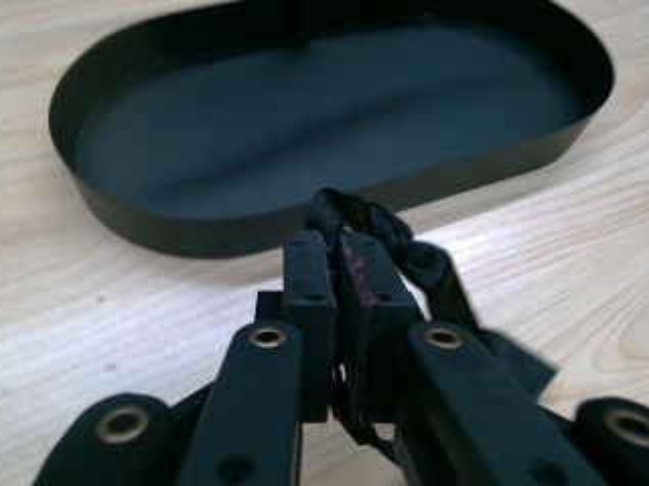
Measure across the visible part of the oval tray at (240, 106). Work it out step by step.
Actual size ~ 29.8 cm
Opposite edges: (70, 168), (596, 37)
Size in the image = sqrt((596 - 70)**2 + (168 - 37)**2) = 542 px
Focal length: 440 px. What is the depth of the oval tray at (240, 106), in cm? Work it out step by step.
Distance = focal length * actual size / size in the image = 440 * 29.8 / 542 = 24.2 cm
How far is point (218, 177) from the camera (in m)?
0.219
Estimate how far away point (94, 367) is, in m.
0.165
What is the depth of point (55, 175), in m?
0.218
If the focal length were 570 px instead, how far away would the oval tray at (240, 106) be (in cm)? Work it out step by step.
Distance = focal length * actual size / size in the image = 570 * 29.8 / 542 = 31.3 cm
